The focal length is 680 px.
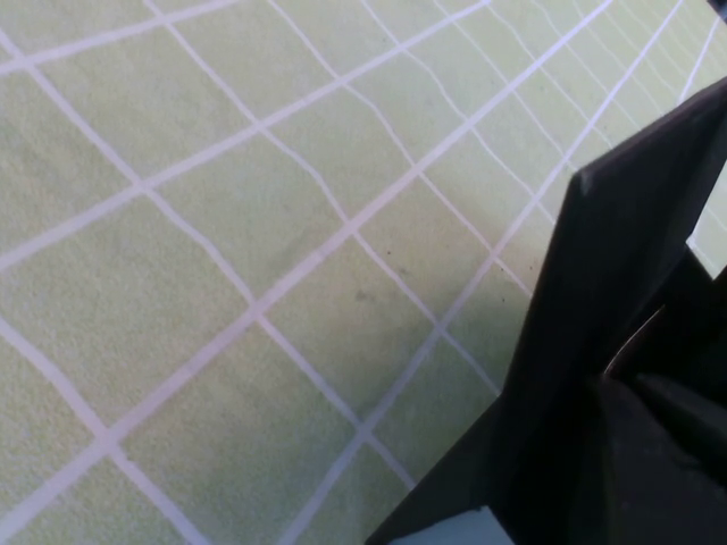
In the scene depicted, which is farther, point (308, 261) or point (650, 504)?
point (308, 261)

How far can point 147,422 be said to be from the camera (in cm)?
13.4

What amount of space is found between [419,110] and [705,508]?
19.8cm

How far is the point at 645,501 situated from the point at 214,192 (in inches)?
5.06

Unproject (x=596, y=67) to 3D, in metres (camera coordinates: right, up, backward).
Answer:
(0.129, 0.117, -0.376)

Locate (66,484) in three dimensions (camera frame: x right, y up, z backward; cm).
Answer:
(-5.1, -3.5, -12.1)

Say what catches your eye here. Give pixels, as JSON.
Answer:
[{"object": "black panel", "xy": [613, 285]}]

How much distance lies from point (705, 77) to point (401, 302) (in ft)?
1.383

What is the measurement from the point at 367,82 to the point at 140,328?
13.1 cm

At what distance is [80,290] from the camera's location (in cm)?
13.8

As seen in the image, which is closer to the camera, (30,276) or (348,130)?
(30,276)

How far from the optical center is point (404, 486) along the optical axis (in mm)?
165

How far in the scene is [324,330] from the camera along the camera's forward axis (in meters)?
0.172

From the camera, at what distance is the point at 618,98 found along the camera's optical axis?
374 millimetres

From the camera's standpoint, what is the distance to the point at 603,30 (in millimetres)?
413

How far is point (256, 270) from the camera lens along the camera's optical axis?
16.7 cm

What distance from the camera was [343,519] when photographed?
0.150m

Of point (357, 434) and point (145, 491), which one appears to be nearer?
point (145, 491)
